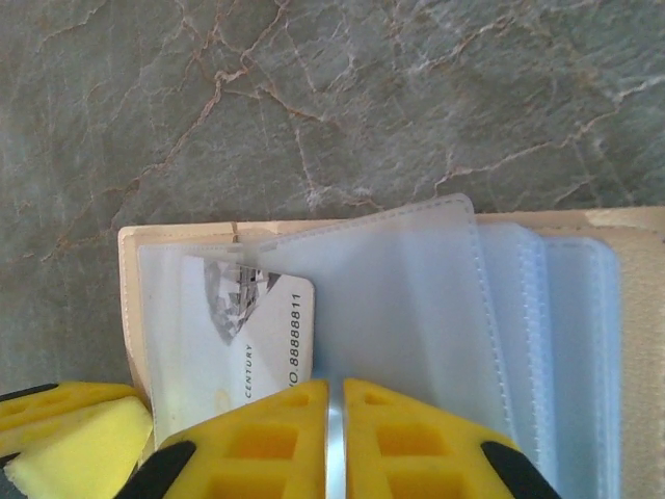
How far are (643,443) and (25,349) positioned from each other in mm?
270

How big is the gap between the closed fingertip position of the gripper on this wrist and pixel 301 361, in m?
0.013

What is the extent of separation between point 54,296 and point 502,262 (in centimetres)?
21.0

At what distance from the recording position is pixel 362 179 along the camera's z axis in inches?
3.88

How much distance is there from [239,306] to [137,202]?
0.242ft

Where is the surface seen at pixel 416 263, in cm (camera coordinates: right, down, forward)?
(1.6, 0.4, 8.4)

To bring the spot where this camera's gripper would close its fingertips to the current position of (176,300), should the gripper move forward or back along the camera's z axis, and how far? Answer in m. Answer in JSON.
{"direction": "forward", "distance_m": 0.035}

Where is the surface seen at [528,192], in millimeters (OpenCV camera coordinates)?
(37, -10, 78)

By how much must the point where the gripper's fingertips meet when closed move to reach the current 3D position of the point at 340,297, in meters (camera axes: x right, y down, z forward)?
(0.000, -0.023, 0.003)

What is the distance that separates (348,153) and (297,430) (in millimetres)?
64

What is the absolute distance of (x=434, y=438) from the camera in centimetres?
6.9

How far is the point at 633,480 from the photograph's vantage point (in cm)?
6.9

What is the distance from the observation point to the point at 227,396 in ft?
0.377

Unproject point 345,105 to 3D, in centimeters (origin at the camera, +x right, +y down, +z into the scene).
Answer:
(0.2, -3.5, 10.1)

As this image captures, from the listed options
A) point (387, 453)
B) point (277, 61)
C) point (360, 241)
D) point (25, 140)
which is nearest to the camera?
point (387, 453)

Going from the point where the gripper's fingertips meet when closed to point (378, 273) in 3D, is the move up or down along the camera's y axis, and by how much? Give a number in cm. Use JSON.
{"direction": "up", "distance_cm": 2.9}

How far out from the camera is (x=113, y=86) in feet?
0.533

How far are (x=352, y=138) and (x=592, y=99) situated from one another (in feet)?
0.165

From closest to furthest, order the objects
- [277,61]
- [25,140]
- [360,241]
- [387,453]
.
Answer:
[387,453], [360,241], [277,61], [25,140]

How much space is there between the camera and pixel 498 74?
0.080m

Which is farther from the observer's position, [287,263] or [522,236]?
[287,263]

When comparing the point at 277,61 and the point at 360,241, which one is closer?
the point at 360,241

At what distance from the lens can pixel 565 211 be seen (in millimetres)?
74

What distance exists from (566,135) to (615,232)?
0.019 m

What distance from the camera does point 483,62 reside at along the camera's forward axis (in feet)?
0.268

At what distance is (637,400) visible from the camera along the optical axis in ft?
0.219

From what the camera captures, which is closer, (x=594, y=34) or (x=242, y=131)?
(x=594, y=34)
